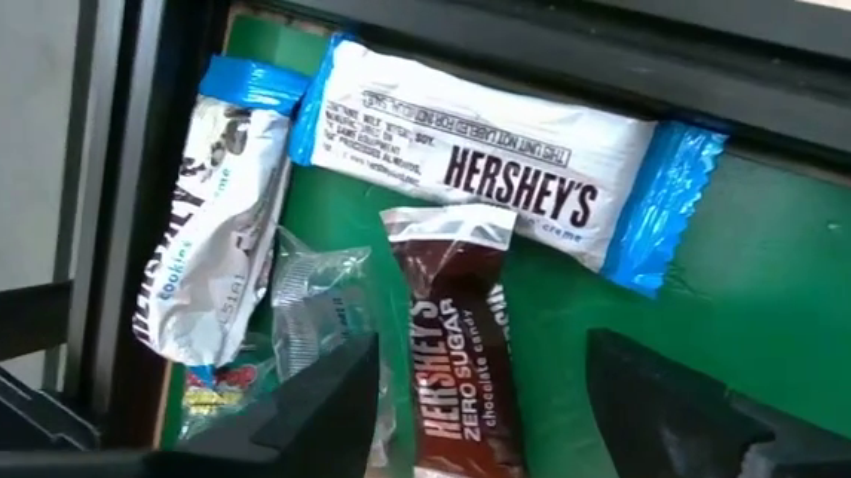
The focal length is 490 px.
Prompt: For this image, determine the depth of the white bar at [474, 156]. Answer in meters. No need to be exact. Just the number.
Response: 0.10

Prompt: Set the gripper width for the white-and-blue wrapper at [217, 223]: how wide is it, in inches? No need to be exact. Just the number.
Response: 1

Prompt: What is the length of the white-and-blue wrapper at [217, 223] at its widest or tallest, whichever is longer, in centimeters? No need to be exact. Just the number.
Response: 8

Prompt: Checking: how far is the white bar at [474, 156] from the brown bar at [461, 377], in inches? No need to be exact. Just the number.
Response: 2

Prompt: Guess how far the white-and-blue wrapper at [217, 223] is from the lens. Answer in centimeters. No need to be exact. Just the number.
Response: 12

